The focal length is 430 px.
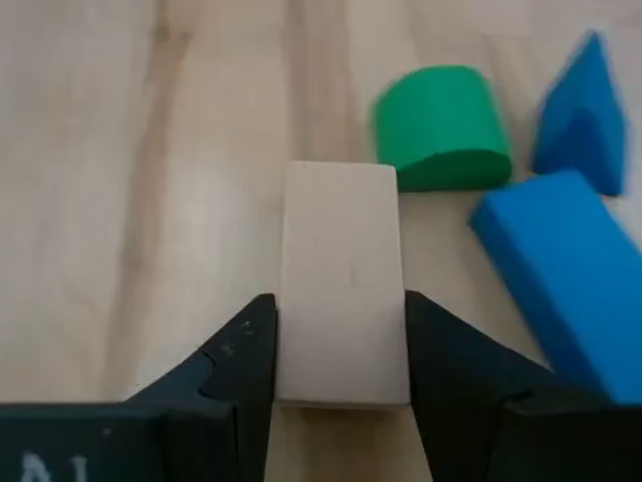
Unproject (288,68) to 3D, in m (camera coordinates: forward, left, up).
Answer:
(0.128, 0.010, 0.051)

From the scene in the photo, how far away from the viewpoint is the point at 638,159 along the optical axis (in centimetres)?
12.3

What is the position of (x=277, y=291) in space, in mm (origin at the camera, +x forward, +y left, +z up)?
(102, 10, -12)

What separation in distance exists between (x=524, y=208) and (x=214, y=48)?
3.85 inches

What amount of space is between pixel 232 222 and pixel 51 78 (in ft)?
0.240

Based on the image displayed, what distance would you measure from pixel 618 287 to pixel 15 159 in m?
0.148

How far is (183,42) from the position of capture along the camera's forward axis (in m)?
0.130

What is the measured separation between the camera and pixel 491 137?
10.7 centimetres

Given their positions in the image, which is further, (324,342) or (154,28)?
(154,28)

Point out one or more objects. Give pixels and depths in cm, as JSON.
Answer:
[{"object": "pale wood bar", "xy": [343, 281], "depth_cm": 9.7}, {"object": "blue wedge", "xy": [583, 118], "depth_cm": 10.6}, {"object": "blue bar", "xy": [594, 299], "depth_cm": 9.2}, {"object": "green block", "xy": [442, 129], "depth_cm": 10.7}]

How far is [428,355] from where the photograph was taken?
0.276 ft

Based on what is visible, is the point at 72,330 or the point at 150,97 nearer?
the point at 72,330

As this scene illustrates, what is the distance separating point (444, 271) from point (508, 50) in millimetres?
78

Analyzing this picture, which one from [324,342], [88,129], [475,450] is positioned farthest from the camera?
[88,129]

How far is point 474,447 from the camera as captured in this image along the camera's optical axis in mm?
69

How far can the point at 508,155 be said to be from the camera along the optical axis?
10.7cm

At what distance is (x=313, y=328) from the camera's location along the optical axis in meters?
0.092

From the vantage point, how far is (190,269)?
0.333ft
